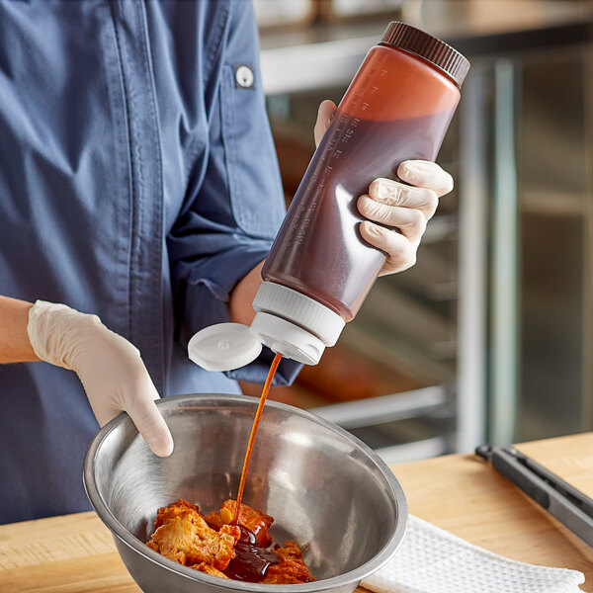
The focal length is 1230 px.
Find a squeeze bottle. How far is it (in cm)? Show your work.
Position in the image: (330, 194)
Opposite edges: (241, 366), (434, 37)
Apparent span = sqrt((434 - 241)**2 + (366 - 37)**2) = 381 px
Actual span ~ 25.6 cm
Distance from the camera = focal length * actual span / apparent span = 1230 * 25.6 / 381 = 82.6 cm
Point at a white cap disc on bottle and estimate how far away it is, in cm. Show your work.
Position in the image: (224, 347)
Opposite edges: (188, 350), (261, 343)
Apparent span = sqrt((261 - 188)**2 + (350 - 343)**2) = 73 px
Actual span ~ 5.2 cm
Distance from the camera = focal length * actual span / apparent span = 1230 * 5.2 / 73 = 87.6 cm
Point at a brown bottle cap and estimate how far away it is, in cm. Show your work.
Position in the image: (427, 48)
Opposite edges: (386, 28), (466, 70)
Apparent span = sqrt((466 - 386)**2 + (70 - 28)**2) = 90 px
Actual span ~ 6.0 cm
Distance from the camera = focal length * actual span / apparent span = 1230 * 6.0 / 90 = 82.0 cm
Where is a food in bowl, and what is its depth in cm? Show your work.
Position in the image: (227, 544)
Opposite edges: (154, 522), (314, 579)
Apparent span = sqrt((314 - 154)**2 + (579 - 522)**2) = 170 px
Actual span ~ 11.8 cm
Distance from the camera = focal length * actual span / apparent span = 1230 * 11.8 / 170 = 85.4 cm
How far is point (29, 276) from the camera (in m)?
1.04
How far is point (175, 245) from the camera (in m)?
1.15
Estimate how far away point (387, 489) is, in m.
0.86
